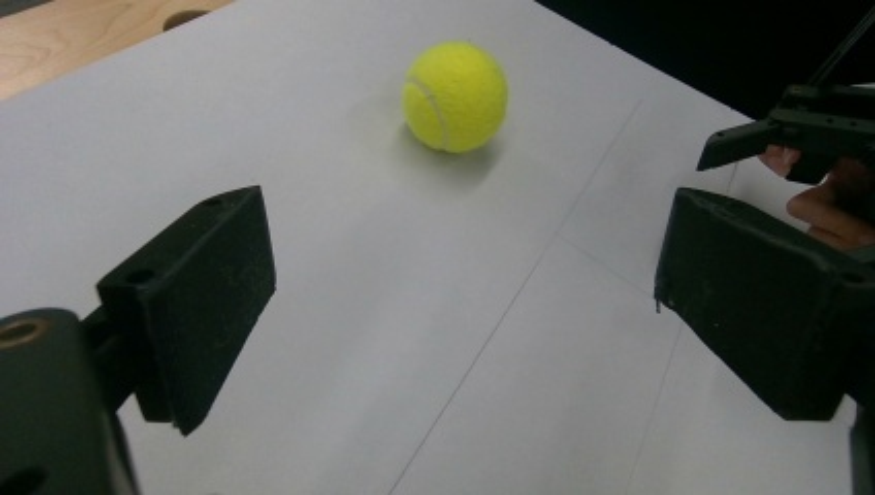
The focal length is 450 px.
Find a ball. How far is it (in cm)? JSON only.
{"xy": [455, 97], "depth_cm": 25.6}
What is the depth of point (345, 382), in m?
0.208
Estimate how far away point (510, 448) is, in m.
0.209
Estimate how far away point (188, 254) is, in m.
0.069
